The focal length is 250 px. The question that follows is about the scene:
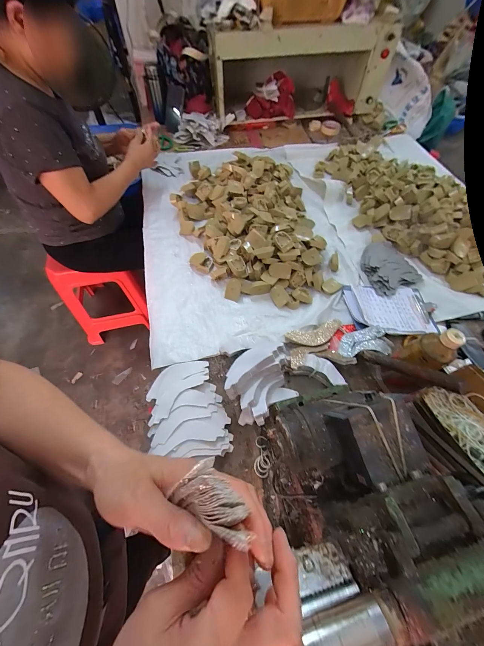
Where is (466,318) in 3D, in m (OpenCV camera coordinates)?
(0.593, -0.012, 0.670)

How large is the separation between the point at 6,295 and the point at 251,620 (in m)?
2.036

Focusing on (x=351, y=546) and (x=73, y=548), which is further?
(x=351, y=546)

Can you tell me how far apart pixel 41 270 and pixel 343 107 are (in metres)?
1.885

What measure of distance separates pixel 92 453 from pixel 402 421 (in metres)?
0.340

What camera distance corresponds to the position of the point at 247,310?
0.663m

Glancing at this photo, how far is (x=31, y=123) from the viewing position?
557 millimetres

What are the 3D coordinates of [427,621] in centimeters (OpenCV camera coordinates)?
(14.5, 23.2, 19.7)

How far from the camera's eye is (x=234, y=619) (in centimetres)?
13.9

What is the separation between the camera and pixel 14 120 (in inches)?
21.80

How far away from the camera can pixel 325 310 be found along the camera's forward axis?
0.644 metres

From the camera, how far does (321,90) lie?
1257mm

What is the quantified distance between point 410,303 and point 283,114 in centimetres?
110.9

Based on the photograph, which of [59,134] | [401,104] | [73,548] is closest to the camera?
[73,548]

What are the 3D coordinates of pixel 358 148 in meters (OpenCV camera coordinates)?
(0.476, -0.713, 1.039)

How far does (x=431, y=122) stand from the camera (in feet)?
6.321

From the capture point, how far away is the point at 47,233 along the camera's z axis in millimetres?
791

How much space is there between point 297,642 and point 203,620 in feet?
0.192

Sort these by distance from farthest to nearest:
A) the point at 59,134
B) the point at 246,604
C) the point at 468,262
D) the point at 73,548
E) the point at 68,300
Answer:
the point at 68,300 → the point at 468,262 → the point at 59,134 → the point at 73,548 → the point at 246,604

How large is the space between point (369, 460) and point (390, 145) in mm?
1442

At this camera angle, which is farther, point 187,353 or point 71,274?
point 71,274

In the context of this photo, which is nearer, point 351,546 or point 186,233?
point 351,546

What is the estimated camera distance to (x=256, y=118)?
1218 millimetres
